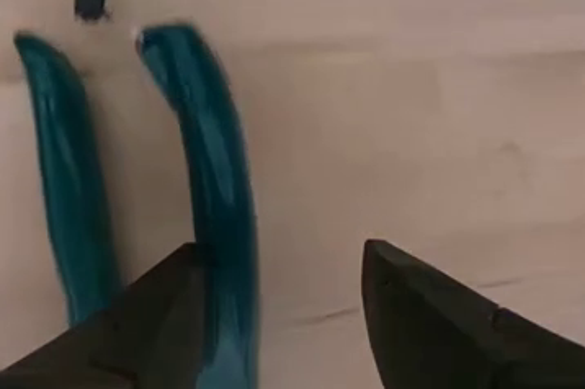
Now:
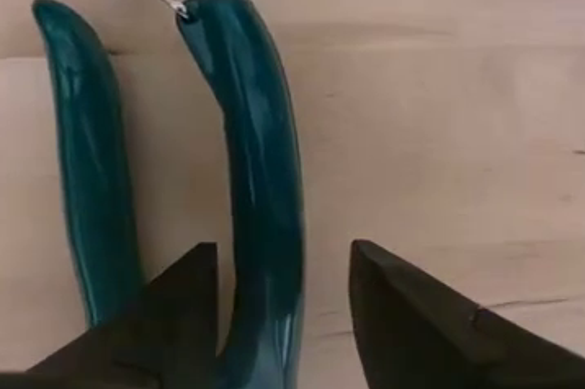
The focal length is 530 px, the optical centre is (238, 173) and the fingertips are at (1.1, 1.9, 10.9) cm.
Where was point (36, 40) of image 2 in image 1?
[18, 68]
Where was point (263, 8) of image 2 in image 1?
[213, 32]
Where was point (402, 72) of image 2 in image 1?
[340, 84]
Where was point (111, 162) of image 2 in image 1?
[87, 171]
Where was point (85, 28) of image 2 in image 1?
[59, 56]
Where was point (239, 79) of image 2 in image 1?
[191, 91]
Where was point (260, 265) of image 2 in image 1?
[221, 256]
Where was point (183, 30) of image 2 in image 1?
[142, 55]
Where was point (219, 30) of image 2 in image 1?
[171, 55]
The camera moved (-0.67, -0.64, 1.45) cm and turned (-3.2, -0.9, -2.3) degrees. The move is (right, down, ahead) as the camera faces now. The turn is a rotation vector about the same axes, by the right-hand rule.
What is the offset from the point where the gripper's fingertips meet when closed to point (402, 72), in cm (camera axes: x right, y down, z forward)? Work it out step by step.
In image 1: (340, 84)
Lens distortion: small
With the camera's turn undone = (340, 84) rotated by (3.2, 0.9, 2.3) degrees = (354, 57)
Parallax in x = 354 − 402 = -48 px
Pixels from centre = 354 − 238 = 116 px
Depth = (focal length × move right − pixels from centre × move ahead) ÷ parallax = (530 × (-0.67) − 116 × 1.45) ÷ (-48) = (-355.1 − 168.2) ÷ (-48) = -523.3 ÷ (-48) = 10.9 cm
Right of the camera = (x − centre x) × depth ÷ focal length = (402 − 238) × 10.9 ÷ 530 = 3.4 cm
Down from the camera = (y − centre y) × depth ÷ focal length = (72 − 173) × 10.9 ÷ 530 = -2.1 cm
Offset = (right, down, depth) − fingertips = (3.4, -2.1, 10.9) − (1.1, 1.9, 10.9) = (2.3, -4.0, 0.0) cm
Between the fingers? no
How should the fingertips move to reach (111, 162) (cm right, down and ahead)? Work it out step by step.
In image 1: (87, 171)
Lens distortion: small
With the camera's turn undone = (87, 171) rotated by (3.2, 0.9, 2.3) degrees = (96, 136)
Parallax in y = 136 − 162 = -26 px
Pixels from centre = 136 − 173 = -37 px
Depth = (focal length × move down − pixels from centre × move ahead) ÷ parallax = (530 × (-0.64) − (-37) × 1.45) ÷ (-26) = (-339.2 − (-53.65)) ÷ (-26) = -285.55 ÷ (-26) = 11.0 cm
Right of the camera = (x − centre x) × depth ÷ focal length = (111 − 238) × 11.0 ÷ 530 = -2.6 cm
Down from the camera = (y − centre y) × depth ÷ focal length = (162 − 173) × 11.0 ÷ 530 = -0.2 cm
Offset = (right, down, depth) − fingertips = (-2.6, -0.2, 11.0) − (1.1, 1.9, 10.9) = (-3.7, -2.1, 0.1) cm
Between the fingers? no
